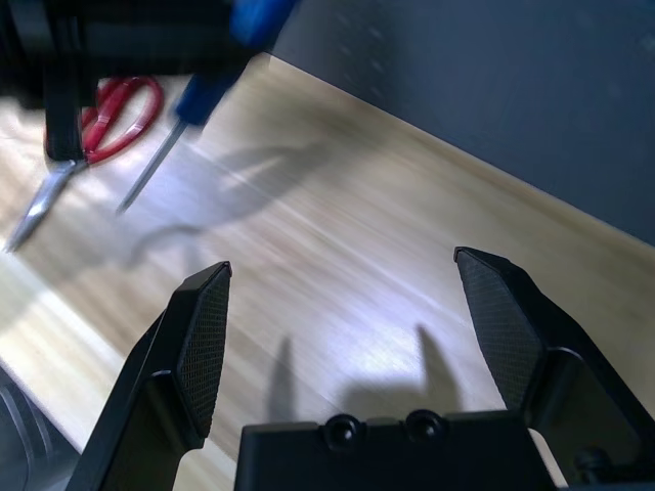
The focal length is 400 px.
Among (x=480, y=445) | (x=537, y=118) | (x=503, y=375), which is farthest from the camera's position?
(x=537, y=118)

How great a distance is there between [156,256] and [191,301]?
192 mm

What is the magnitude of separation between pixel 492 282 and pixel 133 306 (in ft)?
0.764

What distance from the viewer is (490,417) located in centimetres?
6.5

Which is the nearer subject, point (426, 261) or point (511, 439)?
point (511, 439)

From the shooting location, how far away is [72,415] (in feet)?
0.797

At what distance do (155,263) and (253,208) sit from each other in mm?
76

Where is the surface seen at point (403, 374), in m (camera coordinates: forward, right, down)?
(0.233, 0.047, 0.075)

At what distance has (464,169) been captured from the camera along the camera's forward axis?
10.82 inches

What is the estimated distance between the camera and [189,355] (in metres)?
0.088

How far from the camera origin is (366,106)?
300mm

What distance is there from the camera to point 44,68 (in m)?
0.154

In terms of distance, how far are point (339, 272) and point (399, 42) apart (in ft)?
0.465

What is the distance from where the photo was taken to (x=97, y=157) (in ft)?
1.000

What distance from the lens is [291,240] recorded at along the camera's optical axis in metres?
0.269

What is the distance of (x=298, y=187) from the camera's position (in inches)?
11.12

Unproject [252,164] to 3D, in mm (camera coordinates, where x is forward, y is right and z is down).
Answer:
(293, -51, -59)

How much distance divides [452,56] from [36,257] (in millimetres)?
303

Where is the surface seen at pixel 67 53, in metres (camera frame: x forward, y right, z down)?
(0.152, -0.097, -0.073)

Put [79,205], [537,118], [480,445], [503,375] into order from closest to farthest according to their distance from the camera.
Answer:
1. [480,445]
2. [503,375]
3. [537,118]
4. [79,205]

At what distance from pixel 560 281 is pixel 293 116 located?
213 millimetres

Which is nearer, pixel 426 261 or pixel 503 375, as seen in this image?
pixel 503 375
